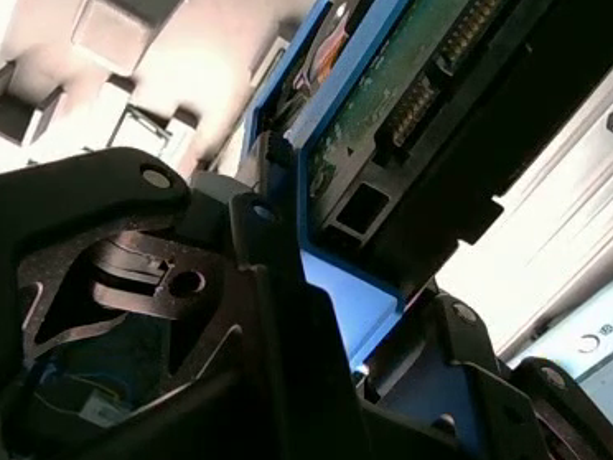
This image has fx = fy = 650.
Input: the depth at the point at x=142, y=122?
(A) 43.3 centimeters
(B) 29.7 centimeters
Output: (A)
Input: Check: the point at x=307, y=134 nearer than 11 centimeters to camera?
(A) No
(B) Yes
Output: (A)
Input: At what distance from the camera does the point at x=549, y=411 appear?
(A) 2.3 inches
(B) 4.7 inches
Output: (B)
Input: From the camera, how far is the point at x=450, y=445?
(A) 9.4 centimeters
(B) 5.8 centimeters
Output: (A)
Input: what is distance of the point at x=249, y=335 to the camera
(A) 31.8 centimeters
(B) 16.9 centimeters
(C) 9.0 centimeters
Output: (C)
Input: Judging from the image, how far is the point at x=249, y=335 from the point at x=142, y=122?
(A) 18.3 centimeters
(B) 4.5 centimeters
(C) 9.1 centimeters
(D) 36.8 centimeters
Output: (D)
